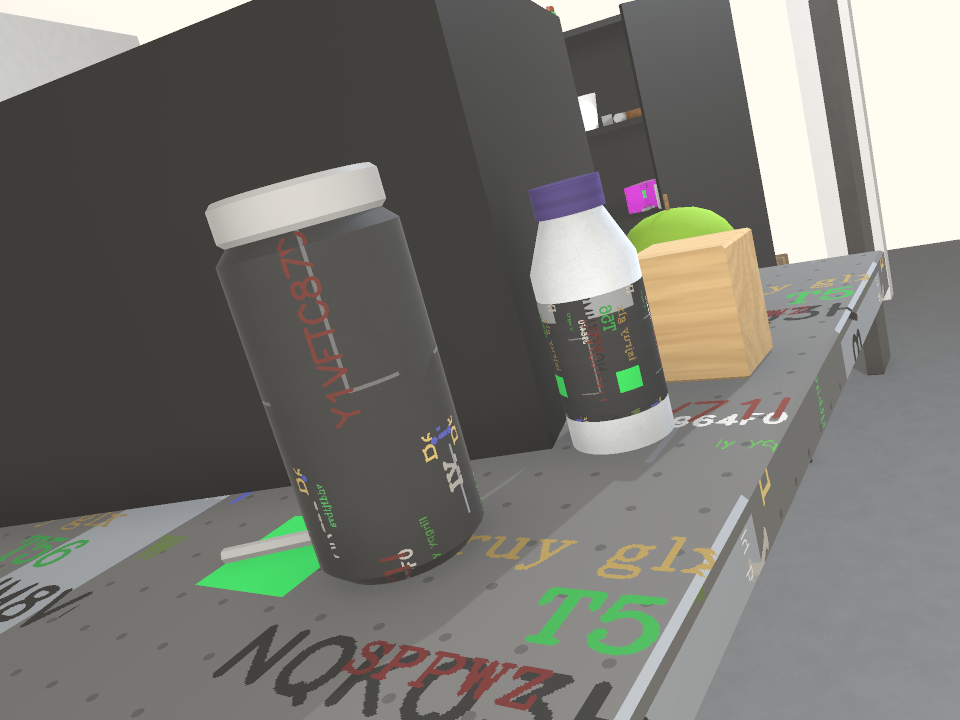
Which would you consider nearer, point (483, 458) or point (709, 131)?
point (483, 458)

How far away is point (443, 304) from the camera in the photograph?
34.5 centimetres

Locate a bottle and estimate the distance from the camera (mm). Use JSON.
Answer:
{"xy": [597, 321], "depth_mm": 312}

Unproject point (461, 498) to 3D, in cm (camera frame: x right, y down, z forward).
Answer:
(-0.7, 4.9, 27.3)

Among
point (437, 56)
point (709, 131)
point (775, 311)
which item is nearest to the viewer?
point (437, 56)

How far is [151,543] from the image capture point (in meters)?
0.372

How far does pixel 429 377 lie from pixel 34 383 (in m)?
0.281

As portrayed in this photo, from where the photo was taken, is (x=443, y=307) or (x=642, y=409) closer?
(x=642, y=409)

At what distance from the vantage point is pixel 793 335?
41.7 cm

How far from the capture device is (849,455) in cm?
220.5

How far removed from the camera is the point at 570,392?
0.329 m

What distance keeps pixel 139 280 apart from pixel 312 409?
0.189 meters

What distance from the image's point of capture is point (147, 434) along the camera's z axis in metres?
0.416

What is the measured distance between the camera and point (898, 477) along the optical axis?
6.620 ft

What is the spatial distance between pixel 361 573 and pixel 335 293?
0.096 metres

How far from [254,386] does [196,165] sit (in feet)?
0.357

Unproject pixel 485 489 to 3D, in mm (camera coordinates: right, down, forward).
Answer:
(2, 55, 327)

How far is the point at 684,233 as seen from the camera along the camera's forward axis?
46.1 centimetres
